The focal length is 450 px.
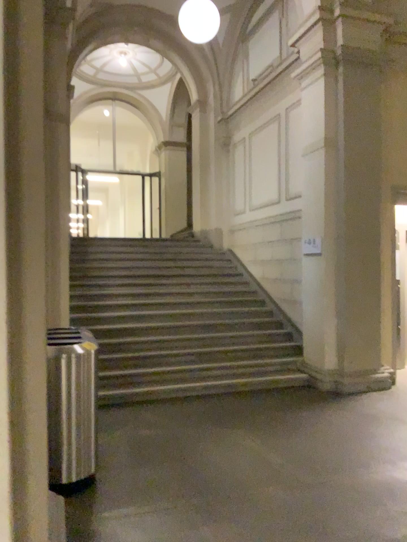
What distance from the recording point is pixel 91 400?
326cm

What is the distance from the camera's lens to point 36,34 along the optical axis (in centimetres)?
208

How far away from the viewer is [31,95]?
208cm

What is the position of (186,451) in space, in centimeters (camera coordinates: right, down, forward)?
(-15, 153, 384)

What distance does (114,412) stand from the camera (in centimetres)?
490

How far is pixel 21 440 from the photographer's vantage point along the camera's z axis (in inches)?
82.3

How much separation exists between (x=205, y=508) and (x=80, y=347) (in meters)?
1.36

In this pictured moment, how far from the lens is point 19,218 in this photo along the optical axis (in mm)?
2055

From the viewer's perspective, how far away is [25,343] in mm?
2078

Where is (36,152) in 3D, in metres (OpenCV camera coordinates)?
(-0.77, -0.54, 2.08)

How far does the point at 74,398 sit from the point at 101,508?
723mm

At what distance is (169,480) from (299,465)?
1012 millimetres

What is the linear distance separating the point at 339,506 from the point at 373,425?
1.66m

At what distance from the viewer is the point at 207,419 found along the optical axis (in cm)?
465

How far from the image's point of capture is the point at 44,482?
2123mm

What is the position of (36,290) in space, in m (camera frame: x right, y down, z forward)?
(-0.77, 0.09, 2.08)
